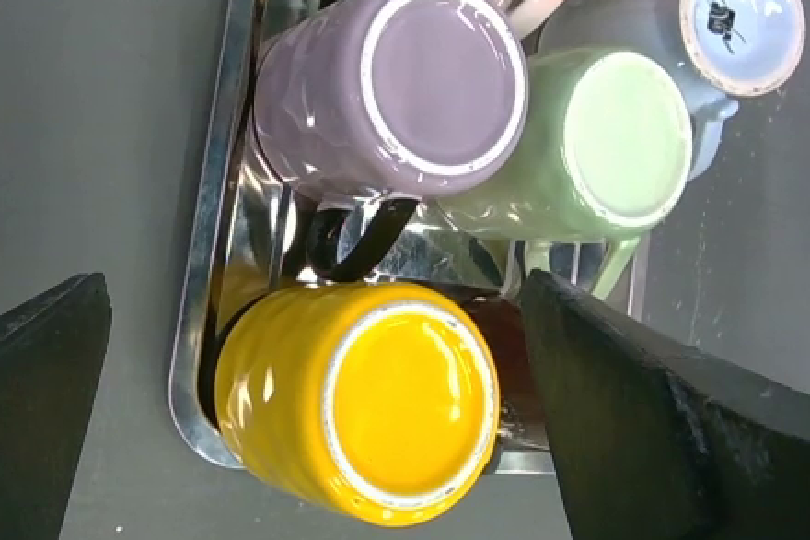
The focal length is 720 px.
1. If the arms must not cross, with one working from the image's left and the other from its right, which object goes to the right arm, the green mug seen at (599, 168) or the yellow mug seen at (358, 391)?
the green mug
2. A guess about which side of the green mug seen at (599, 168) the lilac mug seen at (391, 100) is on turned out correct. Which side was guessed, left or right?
left
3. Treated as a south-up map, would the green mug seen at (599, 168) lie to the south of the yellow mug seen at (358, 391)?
yes
